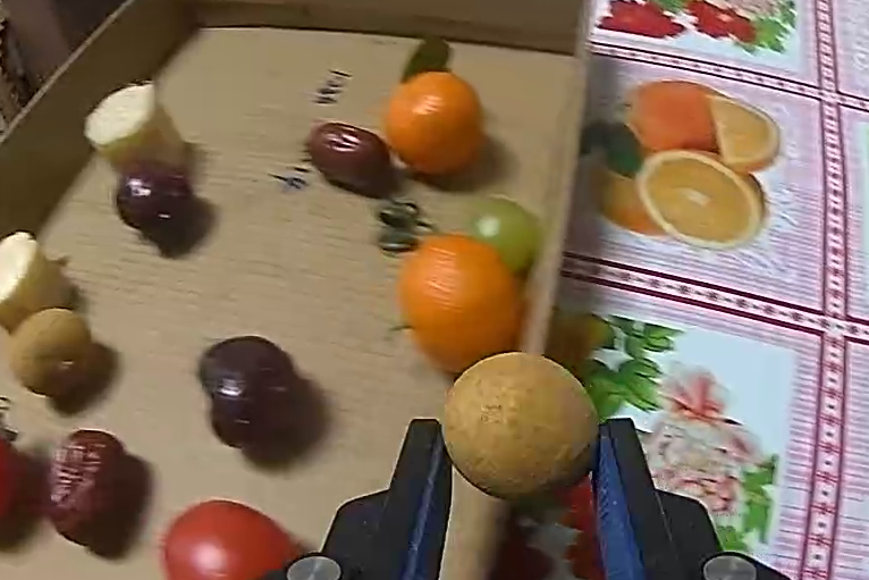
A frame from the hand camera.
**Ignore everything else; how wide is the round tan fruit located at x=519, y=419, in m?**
around 0.025 m

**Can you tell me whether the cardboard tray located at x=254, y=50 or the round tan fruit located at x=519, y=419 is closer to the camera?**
the round tan fruit

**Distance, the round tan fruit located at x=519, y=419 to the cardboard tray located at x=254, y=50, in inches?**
around 9.9 in

